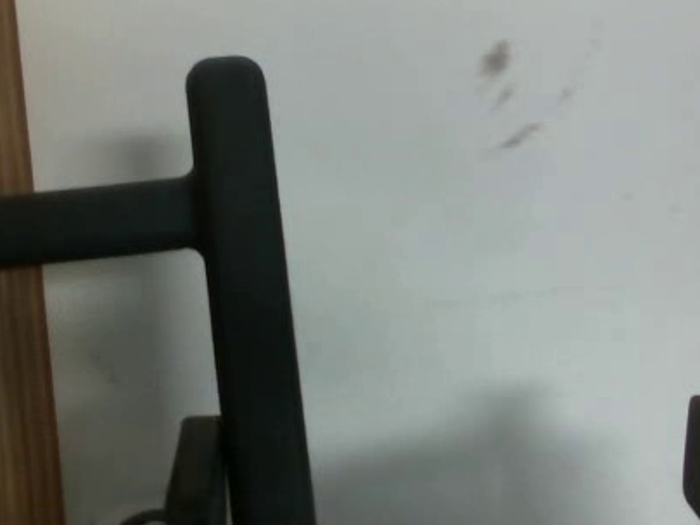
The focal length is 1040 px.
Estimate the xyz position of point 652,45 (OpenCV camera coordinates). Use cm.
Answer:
(7.1, -5.1, 25.7)

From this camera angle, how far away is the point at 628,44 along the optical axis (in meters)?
0.26

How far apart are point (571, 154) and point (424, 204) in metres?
0.04

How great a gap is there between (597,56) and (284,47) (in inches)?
2.92

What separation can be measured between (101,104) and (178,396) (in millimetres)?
73

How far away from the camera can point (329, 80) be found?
0.833ft

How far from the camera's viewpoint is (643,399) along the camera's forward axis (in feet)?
0.81

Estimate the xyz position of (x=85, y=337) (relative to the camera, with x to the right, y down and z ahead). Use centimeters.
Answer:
(-6.2, 1.8, 24.3)

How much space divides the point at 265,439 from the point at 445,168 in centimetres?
10.9

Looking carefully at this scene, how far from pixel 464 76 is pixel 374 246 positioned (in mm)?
46

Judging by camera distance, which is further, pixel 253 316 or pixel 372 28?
pixel 372 28

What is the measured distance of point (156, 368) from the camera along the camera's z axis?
24.3 centimetres

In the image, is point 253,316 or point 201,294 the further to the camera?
point 201,294

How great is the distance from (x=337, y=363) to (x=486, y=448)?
39mm

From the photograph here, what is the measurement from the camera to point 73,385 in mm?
242

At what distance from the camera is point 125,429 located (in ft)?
0.79

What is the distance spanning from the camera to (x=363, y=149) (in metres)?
0.25

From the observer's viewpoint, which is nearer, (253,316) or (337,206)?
(253,316)

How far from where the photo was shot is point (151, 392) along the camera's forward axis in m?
0.24

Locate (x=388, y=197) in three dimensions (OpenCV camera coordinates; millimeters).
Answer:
(9, -15, 250)

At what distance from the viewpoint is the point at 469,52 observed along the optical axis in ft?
0.84
